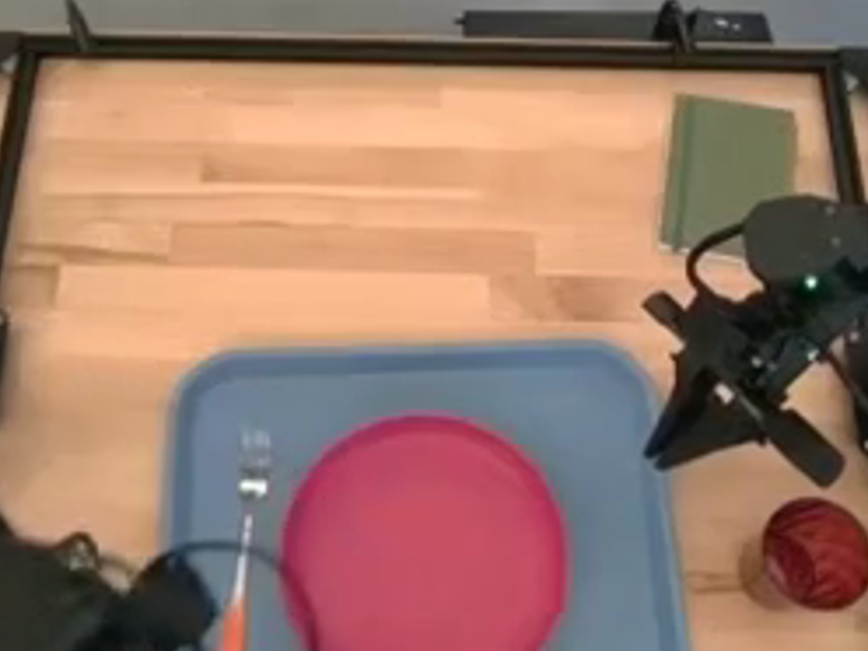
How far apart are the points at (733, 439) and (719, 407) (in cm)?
4.2
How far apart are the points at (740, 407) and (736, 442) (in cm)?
4.0
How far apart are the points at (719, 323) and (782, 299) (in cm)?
7.2
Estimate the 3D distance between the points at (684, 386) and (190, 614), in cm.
39.0
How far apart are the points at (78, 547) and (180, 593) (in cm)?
8.9
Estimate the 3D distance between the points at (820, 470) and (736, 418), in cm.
6.3
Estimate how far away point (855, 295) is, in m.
0.780
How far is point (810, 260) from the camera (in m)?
0.717
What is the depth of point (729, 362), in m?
0.761
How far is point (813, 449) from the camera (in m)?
0.734
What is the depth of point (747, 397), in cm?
80.3
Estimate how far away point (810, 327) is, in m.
0.783
